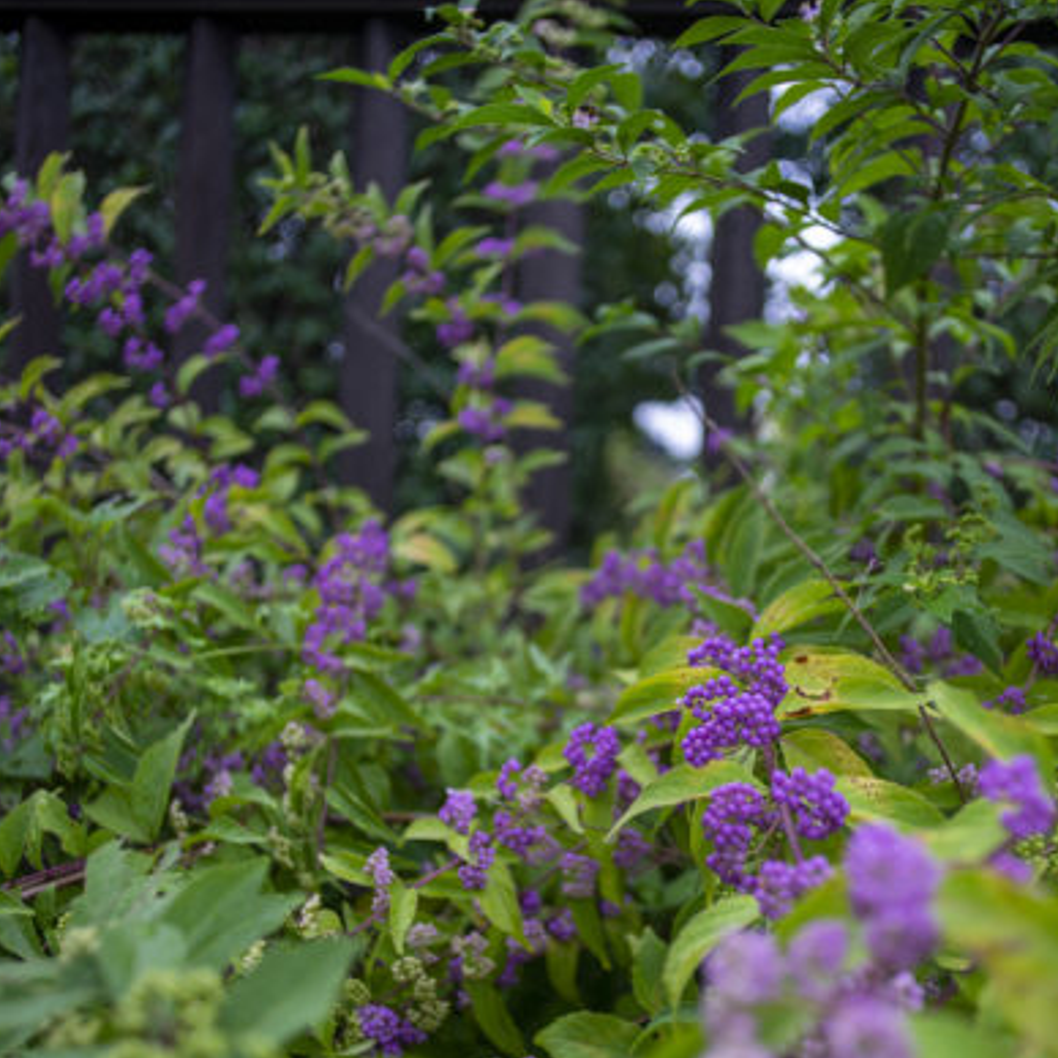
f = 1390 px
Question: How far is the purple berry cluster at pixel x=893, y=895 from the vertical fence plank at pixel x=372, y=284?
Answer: approximately 97.3 cm

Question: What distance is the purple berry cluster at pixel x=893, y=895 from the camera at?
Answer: approximately 34.8 cm

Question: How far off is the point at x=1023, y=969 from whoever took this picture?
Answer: approximately 33.7 cm

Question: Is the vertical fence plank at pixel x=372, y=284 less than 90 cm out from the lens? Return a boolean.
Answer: false

